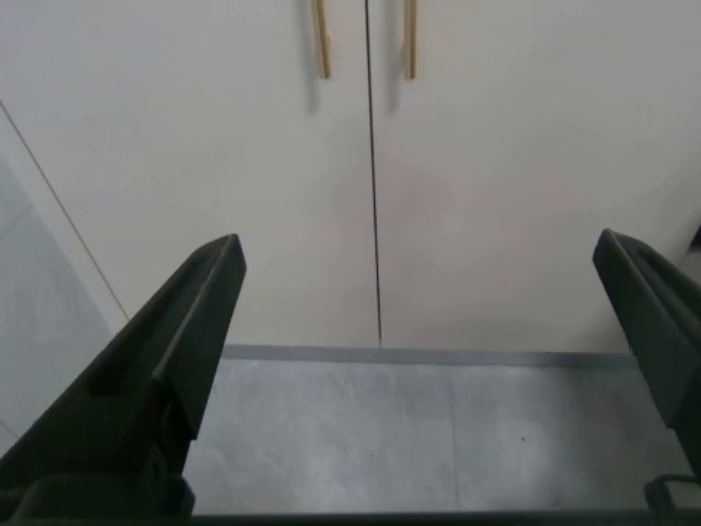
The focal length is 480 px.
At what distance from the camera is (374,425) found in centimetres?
78.3

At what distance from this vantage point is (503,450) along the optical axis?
0.736 metres

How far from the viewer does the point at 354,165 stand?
1.772ft

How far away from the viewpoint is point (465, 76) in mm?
459

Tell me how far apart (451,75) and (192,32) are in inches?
9.88

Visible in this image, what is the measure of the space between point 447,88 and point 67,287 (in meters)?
0.582

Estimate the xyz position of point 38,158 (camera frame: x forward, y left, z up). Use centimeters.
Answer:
(58.0, 36.5, 12.3)

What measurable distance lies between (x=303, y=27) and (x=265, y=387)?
0.606 meters

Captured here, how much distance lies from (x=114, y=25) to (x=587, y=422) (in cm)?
84.3

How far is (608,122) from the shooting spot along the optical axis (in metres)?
0.475

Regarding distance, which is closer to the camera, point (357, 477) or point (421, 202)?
point (421, 202)

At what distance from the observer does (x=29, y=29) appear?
0.477m

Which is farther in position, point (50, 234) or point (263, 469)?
point (263, 469)

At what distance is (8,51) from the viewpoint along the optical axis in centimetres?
49.6

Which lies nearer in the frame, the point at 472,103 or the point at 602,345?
the point at 472,103

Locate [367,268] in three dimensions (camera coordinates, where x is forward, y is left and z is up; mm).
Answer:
(645, -22, -6)

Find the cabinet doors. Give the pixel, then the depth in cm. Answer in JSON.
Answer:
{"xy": [359, 176], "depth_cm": 54.9}

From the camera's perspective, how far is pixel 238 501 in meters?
0.711
